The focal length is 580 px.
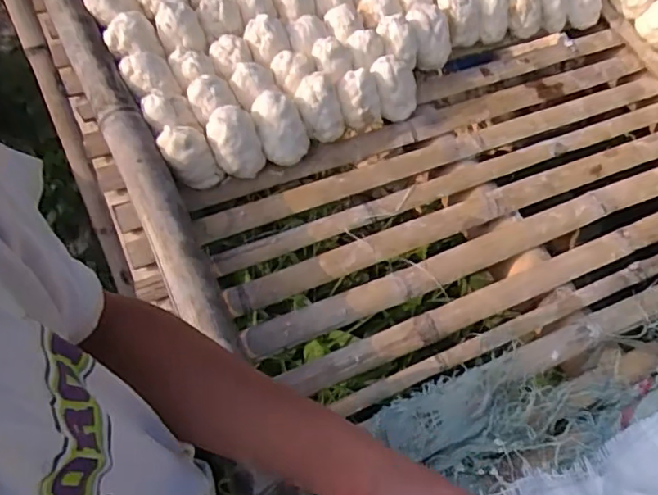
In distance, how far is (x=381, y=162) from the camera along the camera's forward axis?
2.871 ft

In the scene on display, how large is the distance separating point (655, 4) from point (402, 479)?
1.027m

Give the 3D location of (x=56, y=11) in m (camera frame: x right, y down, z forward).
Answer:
(-0.387, -0.335, 0.816)

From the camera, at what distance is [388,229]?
0.817 metres

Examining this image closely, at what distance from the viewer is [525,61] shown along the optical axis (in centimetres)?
101.6

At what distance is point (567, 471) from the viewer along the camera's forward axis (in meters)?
0.678

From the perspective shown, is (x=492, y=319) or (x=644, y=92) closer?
(x=492, y=319)

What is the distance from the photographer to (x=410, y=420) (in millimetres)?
675

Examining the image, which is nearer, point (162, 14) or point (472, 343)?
point (472, 343)

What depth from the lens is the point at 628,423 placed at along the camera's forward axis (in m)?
0.715

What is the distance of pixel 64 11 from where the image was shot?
31.87 inches

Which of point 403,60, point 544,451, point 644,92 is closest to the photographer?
point 544,451

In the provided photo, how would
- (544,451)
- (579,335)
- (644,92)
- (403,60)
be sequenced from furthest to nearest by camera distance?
(644,92)
(403,60)
(579,335)
(544,451)

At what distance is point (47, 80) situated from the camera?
3.549 feet

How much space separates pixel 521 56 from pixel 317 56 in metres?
0.399

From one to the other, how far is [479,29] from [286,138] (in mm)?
422

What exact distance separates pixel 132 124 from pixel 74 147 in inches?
17.84

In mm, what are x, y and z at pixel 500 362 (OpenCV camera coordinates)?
(213, 143, 716)

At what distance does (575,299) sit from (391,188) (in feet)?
1.002

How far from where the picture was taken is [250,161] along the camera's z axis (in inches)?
30.93

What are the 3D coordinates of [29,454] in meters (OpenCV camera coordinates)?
(-0.126, 0.087, 0.241)

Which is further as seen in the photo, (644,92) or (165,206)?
(644,92)

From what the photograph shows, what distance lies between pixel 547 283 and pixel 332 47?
1.509 feet
